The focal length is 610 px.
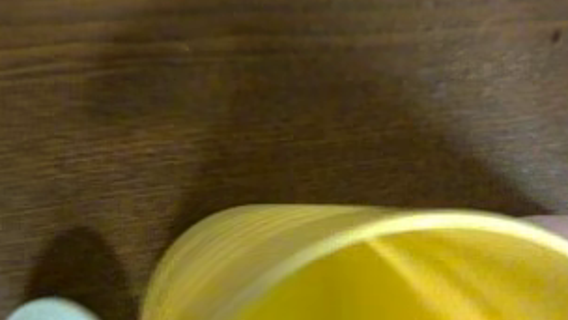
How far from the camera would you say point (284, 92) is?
0.526 ft

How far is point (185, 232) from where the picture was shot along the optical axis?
15.2cm

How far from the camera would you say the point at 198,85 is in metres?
0.154

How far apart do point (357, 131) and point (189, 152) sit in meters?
0.045

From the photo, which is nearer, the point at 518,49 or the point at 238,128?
the point at 238,128

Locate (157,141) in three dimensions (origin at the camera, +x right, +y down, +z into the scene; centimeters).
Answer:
(-3.2, -0.5, 15.1)

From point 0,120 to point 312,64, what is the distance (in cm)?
8.0

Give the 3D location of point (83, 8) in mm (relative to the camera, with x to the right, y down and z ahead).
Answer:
(-49, -37, 144)

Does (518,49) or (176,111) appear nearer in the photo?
(176,111)

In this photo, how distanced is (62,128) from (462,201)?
109mm

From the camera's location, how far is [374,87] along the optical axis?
168 millimetres

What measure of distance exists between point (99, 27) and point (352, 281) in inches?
3.48

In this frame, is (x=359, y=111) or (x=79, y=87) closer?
(x=79, y=87)

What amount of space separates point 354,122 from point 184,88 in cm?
4.6

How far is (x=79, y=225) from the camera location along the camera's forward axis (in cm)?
14.6

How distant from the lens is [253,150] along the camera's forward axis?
0.520 ft

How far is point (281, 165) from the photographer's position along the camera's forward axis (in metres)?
0.161

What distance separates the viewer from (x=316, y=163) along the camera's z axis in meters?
0.164

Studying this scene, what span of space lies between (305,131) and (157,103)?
1.55 inches

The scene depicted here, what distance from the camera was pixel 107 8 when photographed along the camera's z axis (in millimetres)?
146

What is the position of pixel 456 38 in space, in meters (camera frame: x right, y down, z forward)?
(0.045, -0.032, 0.174)
